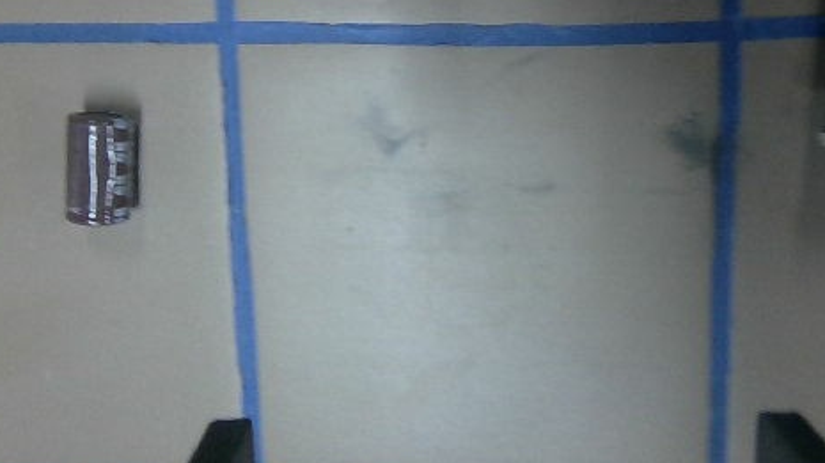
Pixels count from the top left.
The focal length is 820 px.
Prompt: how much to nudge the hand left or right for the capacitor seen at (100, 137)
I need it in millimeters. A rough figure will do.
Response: 172 mm to the left.

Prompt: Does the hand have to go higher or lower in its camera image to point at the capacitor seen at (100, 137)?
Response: I'd say up.

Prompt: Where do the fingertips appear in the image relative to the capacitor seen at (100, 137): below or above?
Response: The fingertips appear below the capacitor seen at (100, 137) in the image.

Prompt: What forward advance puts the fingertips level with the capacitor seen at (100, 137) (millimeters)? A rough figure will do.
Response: I'd say 236 mm.

